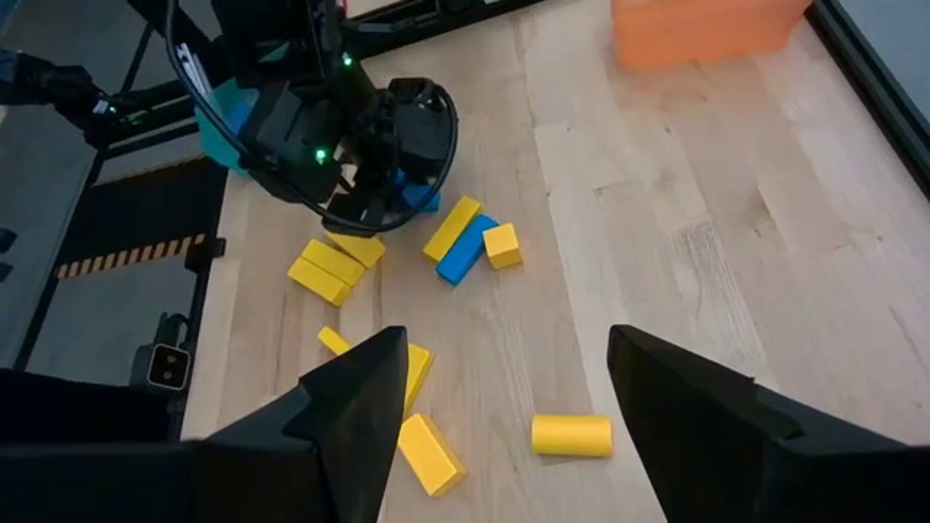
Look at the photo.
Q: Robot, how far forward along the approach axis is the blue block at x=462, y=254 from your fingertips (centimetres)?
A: 34.5
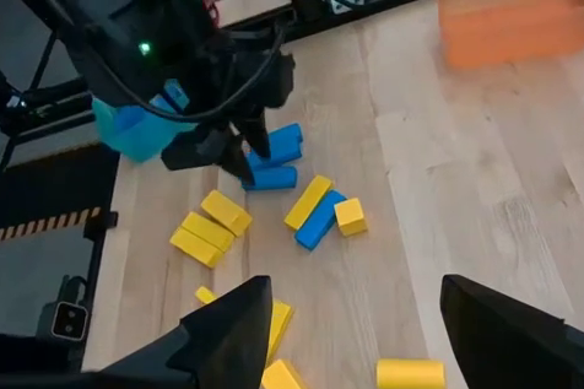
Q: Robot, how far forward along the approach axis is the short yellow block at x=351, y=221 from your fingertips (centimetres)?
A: 32.0
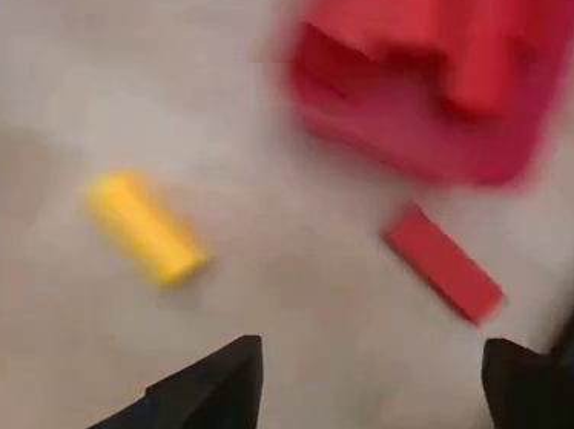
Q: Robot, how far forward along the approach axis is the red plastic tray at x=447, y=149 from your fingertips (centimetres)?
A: 17.5
